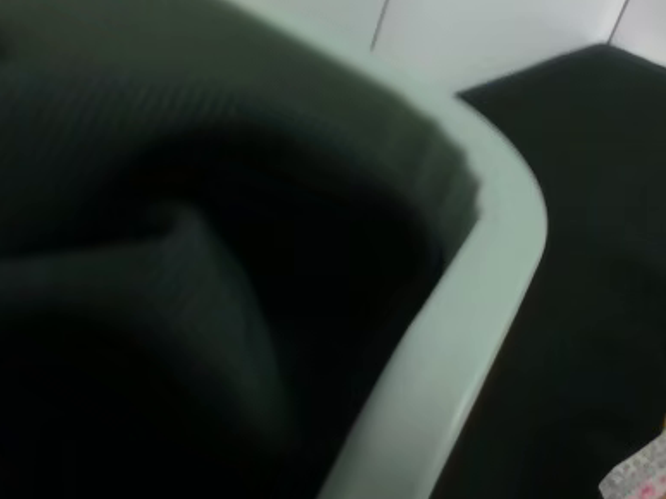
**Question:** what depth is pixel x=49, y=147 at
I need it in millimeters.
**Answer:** 114

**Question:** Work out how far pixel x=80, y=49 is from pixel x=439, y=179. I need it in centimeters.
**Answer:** 7.3

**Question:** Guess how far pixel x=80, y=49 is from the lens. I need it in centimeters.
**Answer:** 18.7

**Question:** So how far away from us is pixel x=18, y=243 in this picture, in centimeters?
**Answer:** 11.4

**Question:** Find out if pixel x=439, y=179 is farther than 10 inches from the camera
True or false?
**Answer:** False

